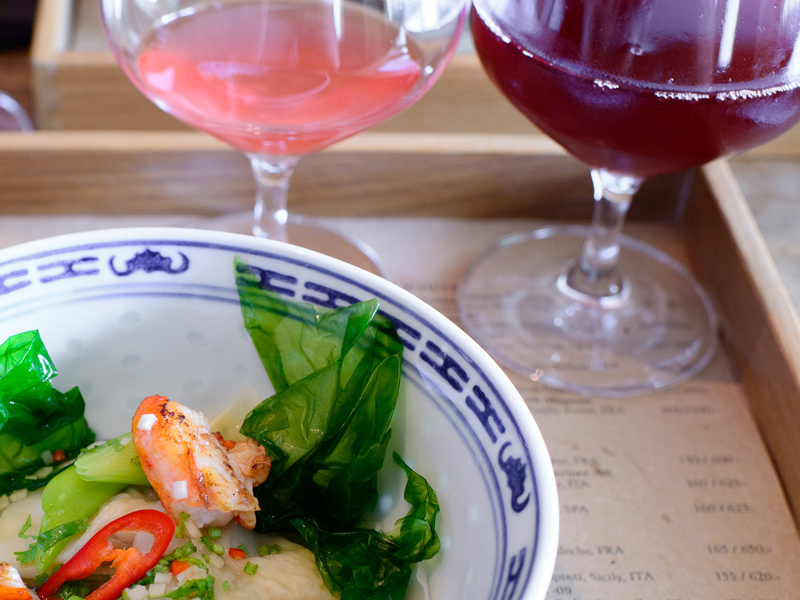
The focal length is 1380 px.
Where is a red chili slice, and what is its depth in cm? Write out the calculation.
Pixel: (116, 556)
Endpoints: (44, 597), (173, 520)
Apparent span = sqrt((173 - 44)^2 + (597 - 520)^2) = 150 px
True span: about 3.4 cm
Distance = focal length * true span / apparent span = 1380 * 3.4 / 150 = 31.3 cm
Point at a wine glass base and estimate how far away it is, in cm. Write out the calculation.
Pixel: (586, 325)
Endpoints: (459, 288), (714, 342)
Apparent span = sqrt((714 - 459)^2 + (342 - 288)^2) = 261 px
True span: about 8.0 cm
Distance = focal length * true span / apparent span = 1380 * 8.0 / 261 = 42.3 cm
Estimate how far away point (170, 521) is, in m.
0.320
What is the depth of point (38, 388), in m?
0.342
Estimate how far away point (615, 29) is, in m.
0.354
